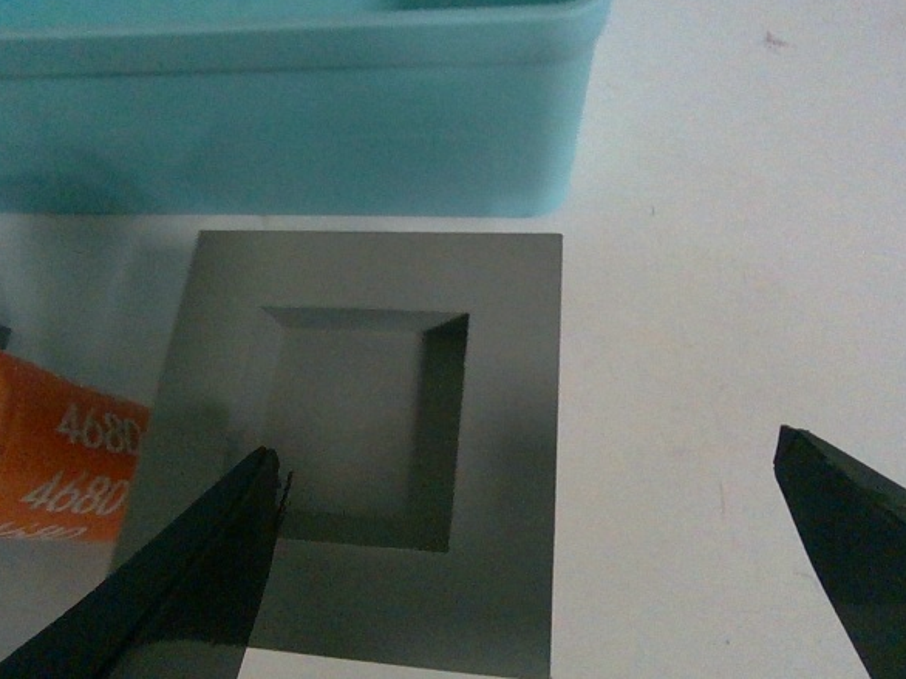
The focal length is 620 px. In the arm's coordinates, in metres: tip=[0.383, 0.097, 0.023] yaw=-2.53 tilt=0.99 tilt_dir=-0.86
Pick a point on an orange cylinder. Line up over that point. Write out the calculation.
Orange cylinder: pixel (42, 455)
Where the gripper would land: (508, 483)
Offset right in the picture: about -0.113 m
Offset up in the picture: about 0.008 m
Picture right, in the arm's axes = (cos(yaw), sin(yaw)) = (cos(-2.53), sin(-2.53)) = (-0.819, -0.574)
Picture up, in the arm's axes = (-sin(yaw), cos(yaw)) = (0.574, -0.819)
Move = offset right * picture right + offset up * picture up = -0.113 * (-0.819, -0.574) + 0.008 * (0.574, -0.819) = (0.097, 0.058) m
Target = tip + move = (0.383, 0.097) + (0.097, 0.058) = (0.480, 0.155) m
Length of the move = sqrt(0.097^2 + 0.058^2) = 0.113 m
Lined up before the move (within 0.02 m)? 0.113 >= 0.02, so no
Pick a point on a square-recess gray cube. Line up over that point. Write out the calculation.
Square-recess gray cube: pixel (362, 402)
Where the gripper would land: (508, 483)
Offset right in the picture: about -0.034 m
Offset up in the picture: about 0.019 m
Picture right, in the arm's axes = (cos(yaw), sin(yaw)) = (cos(-2.53), sin(-2.53)) = (-0.819, -0.574)
Picture up, in the arm's axes = (-sin(yaw), cos(yaw)) = (0.574, -0.819)
Move = offset right * picture right + offset up * picture up = -0.034 * (-0.819, -0.574) + 0.019 * (0.574, -0.819) = (0.039, 0.004) m
Target = tip + move = (0.383, 0.097) + (0.039, 0.004) = (0.422, 0.101) m
Length of the move = sqrt(0.039^2 + 0.004^2) = 0.039 m
Lined up before the move (within 0.02 m)? 0.039 >= 0.02, so no
